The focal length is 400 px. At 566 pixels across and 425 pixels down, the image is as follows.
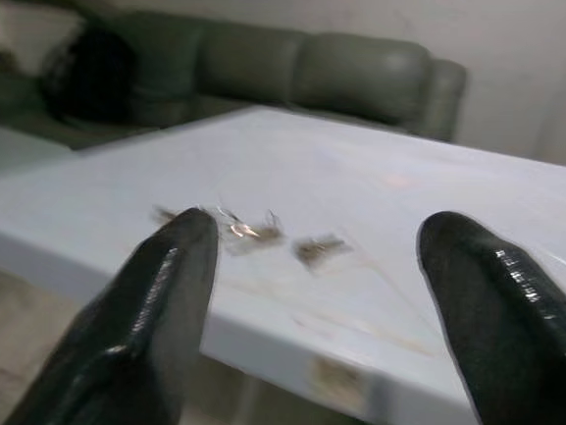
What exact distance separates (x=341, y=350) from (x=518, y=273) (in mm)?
198

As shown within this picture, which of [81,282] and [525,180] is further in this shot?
[525,180]

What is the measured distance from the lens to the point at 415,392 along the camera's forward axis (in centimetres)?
22.8

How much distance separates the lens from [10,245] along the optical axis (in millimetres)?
328

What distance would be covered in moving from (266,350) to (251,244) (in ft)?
0.387

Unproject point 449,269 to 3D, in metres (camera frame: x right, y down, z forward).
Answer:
(0.037, 0.012, 0.087)

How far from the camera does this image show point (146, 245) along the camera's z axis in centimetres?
7.7

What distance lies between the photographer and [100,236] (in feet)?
1.132

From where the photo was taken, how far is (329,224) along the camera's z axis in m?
0.420

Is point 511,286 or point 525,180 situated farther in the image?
point 525,180

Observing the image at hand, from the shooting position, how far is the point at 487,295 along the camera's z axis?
0.232 feet

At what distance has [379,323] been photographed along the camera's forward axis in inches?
11.09

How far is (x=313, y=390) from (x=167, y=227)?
20.2cm

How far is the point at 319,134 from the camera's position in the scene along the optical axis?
860 millimetres

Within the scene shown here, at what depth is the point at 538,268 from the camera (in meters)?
0.069

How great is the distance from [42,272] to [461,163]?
0.785 m

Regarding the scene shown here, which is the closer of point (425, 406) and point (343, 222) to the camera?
point (425, 406)

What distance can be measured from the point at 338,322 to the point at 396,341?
4.0cm

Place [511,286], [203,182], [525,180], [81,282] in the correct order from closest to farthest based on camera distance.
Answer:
[511,286], [81,282], [203,182], [525,180]

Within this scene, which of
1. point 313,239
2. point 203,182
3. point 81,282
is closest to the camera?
point 81,282

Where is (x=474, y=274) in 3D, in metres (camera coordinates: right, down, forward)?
(0.037, 0.012, 0.075)

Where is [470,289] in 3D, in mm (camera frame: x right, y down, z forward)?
(36, 15, 77)

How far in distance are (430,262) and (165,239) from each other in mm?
64
